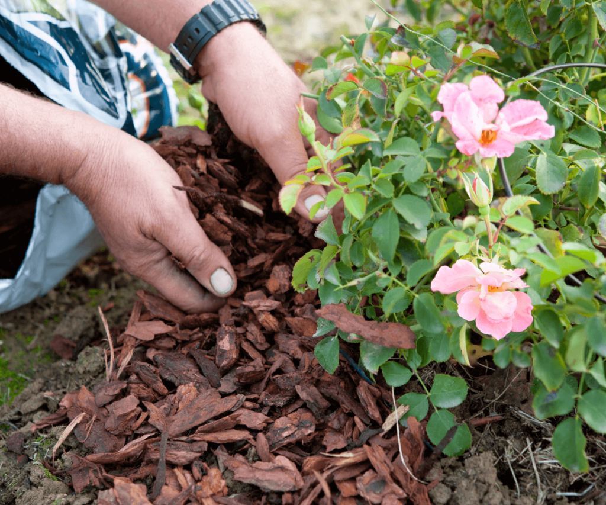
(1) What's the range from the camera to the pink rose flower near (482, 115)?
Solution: 0.359 m
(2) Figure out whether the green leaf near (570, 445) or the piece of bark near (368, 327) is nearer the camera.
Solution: the green leaf
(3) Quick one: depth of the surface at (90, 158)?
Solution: 0.576 m
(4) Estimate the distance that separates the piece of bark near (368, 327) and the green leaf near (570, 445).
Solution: 0.155 m
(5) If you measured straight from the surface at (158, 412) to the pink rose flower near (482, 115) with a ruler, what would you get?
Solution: 0.359 m
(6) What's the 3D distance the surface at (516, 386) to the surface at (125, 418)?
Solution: 0.337 m
